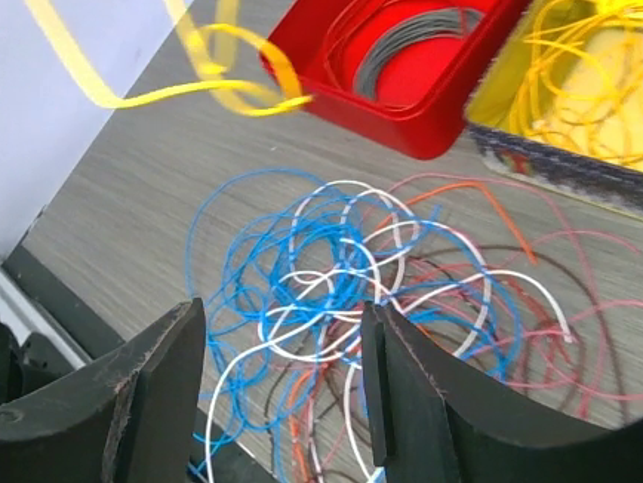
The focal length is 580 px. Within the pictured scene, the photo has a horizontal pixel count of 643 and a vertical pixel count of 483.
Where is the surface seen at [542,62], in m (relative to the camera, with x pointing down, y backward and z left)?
(-0.125, -0.415, -0.155)

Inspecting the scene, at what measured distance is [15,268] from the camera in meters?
0.65

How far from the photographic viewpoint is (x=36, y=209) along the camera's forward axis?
73.1 cm

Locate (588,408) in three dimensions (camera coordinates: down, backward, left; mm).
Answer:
(91, -318, -145)

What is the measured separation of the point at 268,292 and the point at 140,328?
0.14 metres

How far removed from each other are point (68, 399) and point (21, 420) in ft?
0.04

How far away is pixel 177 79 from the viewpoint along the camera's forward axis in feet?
2.14

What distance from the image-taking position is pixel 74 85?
2.326 feet

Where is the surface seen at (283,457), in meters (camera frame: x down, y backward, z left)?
(0.146, -0.388, 0.026)

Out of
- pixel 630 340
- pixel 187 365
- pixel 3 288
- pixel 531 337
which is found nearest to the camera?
pixel 187 365

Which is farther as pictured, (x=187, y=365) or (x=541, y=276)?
(x=541, y=276)

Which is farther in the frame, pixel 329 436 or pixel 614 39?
pixel 614 39

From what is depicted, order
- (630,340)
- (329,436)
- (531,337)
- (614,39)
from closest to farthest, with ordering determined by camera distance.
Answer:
(630,340)
(531,337)
(329,436)
(614,39)

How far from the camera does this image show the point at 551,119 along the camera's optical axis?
40.3 cm

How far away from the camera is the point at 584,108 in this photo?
39.5 centimetres

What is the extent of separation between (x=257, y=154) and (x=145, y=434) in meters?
0.46

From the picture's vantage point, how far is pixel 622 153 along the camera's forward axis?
1.211 feet

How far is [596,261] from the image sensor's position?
0.35m

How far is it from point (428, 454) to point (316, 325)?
0.33m

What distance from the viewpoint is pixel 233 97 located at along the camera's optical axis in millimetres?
587

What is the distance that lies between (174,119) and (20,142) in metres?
0.22

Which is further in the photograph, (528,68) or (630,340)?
(528,68)

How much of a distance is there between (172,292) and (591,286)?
0.33 m
